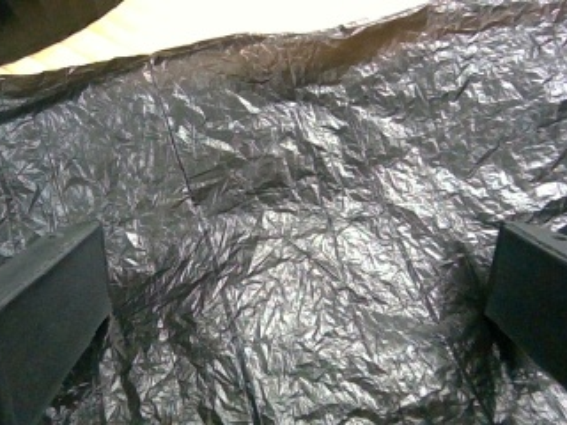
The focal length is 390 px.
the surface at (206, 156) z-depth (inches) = 4.3
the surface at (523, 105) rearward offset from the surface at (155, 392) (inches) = 0.9
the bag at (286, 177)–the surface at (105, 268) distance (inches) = 2.1
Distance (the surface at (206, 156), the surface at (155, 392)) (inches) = 2.5
